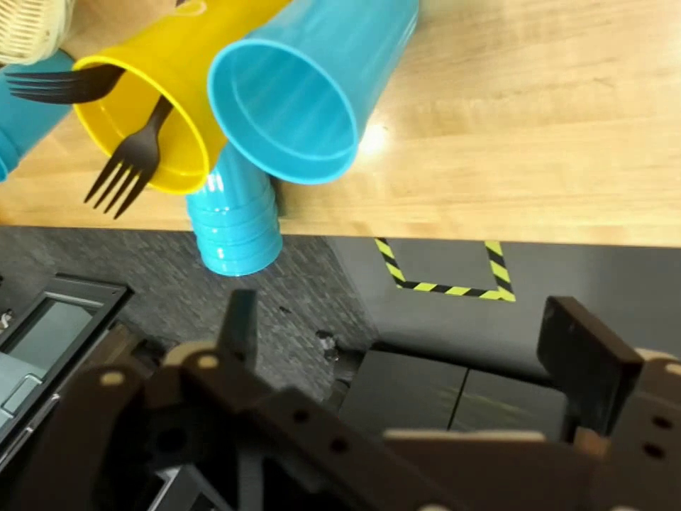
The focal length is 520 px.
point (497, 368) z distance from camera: 2.40 m.
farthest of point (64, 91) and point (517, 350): Point (517, 350).
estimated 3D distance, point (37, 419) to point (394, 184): 3.51 m.
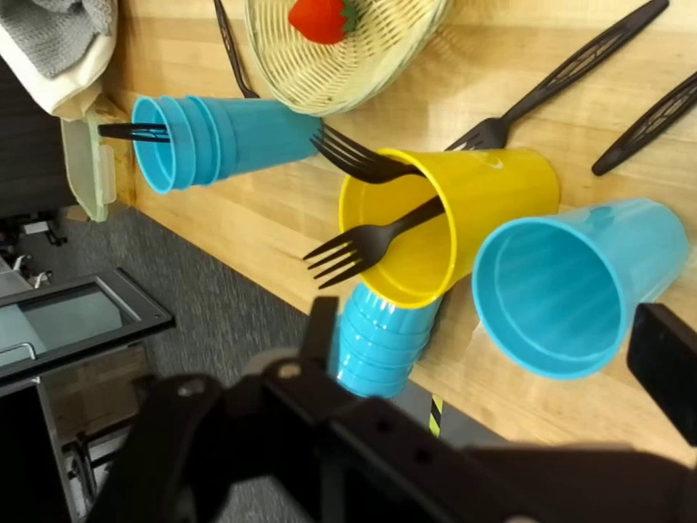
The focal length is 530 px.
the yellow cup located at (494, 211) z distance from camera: 0.28 m.
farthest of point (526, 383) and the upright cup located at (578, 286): Point (526, 383).
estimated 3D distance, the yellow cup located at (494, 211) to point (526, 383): 0.18 m.
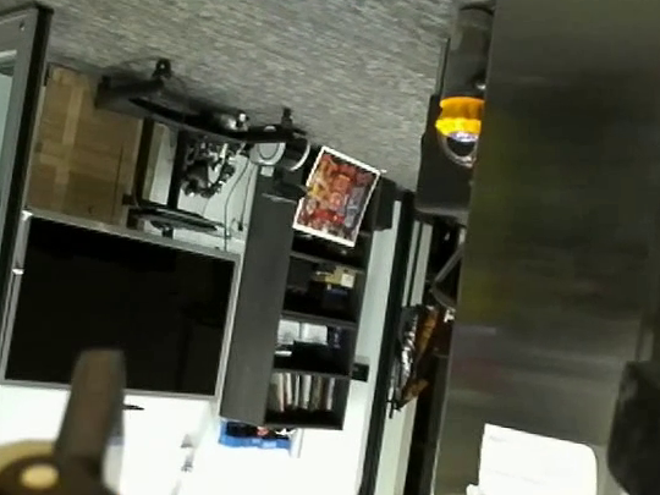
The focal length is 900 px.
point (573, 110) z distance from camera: 2.12 m.
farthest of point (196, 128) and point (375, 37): Point (196, 128).
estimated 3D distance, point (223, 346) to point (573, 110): 2.60 m.
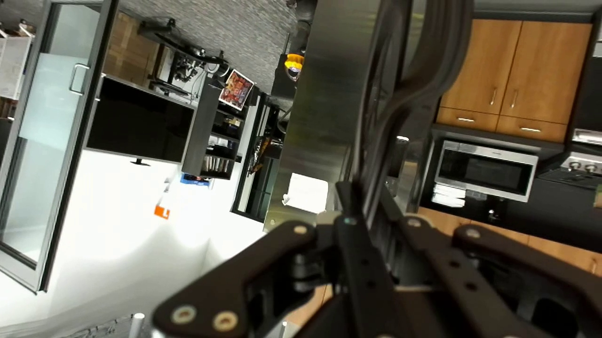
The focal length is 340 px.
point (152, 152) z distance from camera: 3.81 m.
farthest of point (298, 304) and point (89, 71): Point (89, 71).
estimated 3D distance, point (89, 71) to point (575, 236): 3.61 m.
